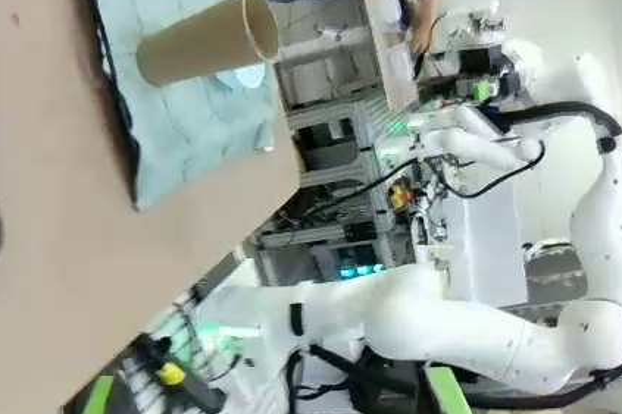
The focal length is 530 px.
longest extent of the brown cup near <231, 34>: 6.7 in.
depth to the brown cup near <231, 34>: 21.1 in.
